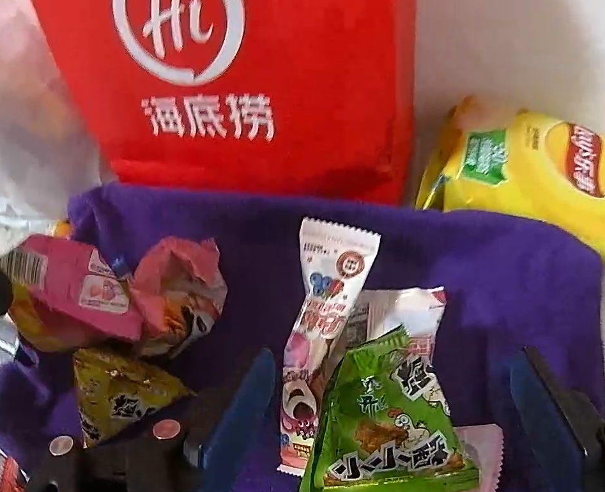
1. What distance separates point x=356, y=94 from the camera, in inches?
6.9in
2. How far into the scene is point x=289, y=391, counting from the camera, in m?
0.170m
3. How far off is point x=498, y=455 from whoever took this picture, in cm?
14.3cm
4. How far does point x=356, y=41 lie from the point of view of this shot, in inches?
6.0in
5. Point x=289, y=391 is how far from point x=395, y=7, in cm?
17.0cm
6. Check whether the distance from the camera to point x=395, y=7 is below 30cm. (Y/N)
Y
